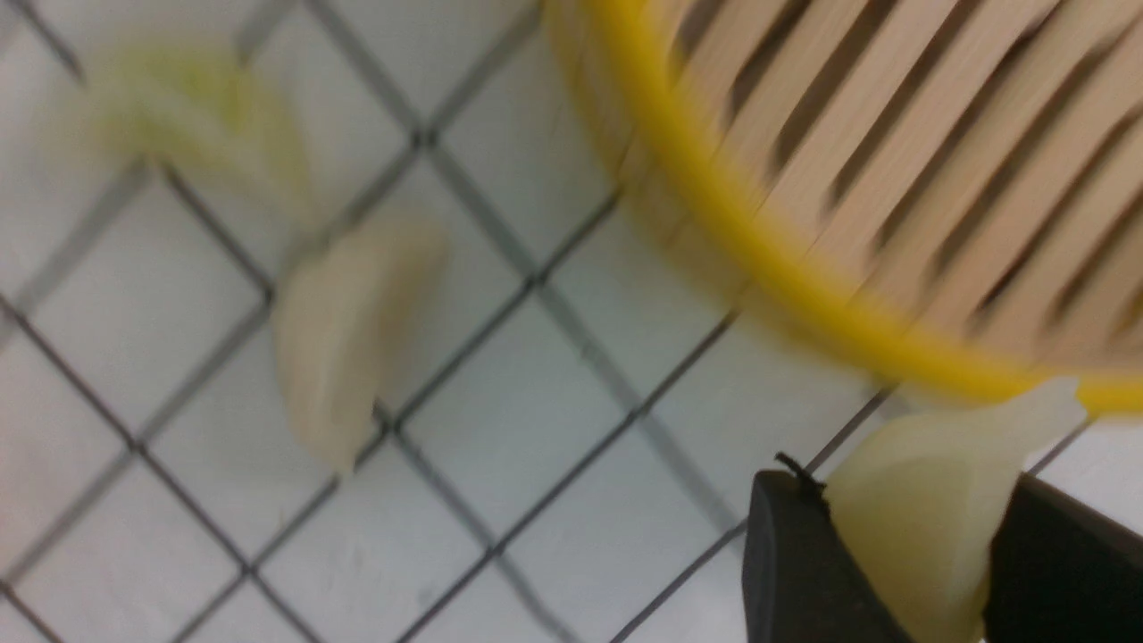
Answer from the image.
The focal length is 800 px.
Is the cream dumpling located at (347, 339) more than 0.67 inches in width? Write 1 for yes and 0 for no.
1
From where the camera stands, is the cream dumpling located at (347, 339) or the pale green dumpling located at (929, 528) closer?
The pale green dumpling.
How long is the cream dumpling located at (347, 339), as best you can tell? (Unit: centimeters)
5.9 centimeters.
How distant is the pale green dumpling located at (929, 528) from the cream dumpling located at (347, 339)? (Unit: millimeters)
122 millimeters.
